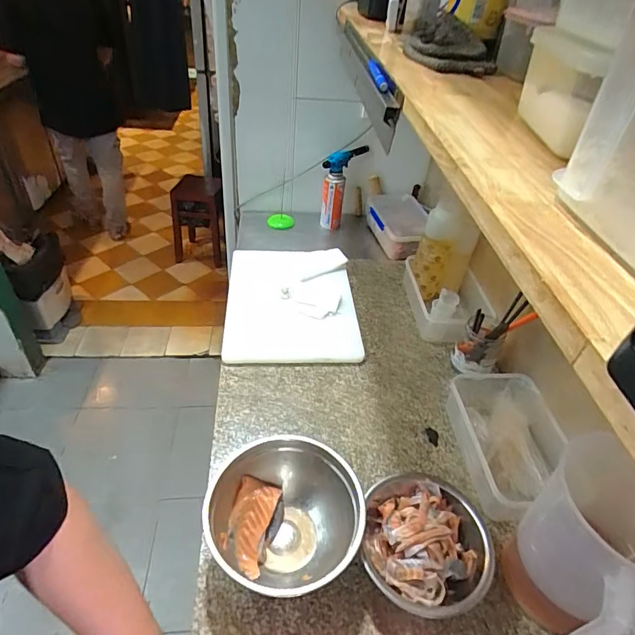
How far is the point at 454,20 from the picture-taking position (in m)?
0.701

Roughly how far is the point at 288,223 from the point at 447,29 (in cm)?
78.4

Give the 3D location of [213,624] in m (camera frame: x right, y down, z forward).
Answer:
(-0.136, 0.404, 0.571)

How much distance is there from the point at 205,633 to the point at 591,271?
612mm

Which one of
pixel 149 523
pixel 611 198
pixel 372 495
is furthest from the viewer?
pixel 149 523

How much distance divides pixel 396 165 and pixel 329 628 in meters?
1.202

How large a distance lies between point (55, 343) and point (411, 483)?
7.028 feet

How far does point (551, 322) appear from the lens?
234 millimetres

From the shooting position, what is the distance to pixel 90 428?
192.3cm

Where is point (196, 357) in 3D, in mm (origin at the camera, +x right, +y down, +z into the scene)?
(-619, 206, 2218)

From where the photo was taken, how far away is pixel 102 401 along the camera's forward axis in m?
2.048

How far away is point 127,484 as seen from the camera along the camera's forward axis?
67.41 inches

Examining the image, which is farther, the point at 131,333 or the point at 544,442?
the point at 131,333

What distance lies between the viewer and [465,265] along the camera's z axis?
105.6 cm

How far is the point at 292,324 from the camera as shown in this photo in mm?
1048

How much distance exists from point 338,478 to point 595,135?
0.540 m

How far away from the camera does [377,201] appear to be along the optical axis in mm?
1408

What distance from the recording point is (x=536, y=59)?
1.411 ft

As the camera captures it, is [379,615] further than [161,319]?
No

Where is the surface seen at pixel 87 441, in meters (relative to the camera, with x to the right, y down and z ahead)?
(-0.985, 0.532, 1.857)

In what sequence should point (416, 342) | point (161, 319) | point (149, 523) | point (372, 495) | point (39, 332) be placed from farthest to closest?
point (161, 319)
point (39, 332)
point (149, 523)
point (416, 342)
point (372, 495)

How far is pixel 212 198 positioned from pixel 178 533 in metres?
1.843

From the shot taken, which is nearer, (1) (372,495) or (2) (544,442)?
(1) (372,495)
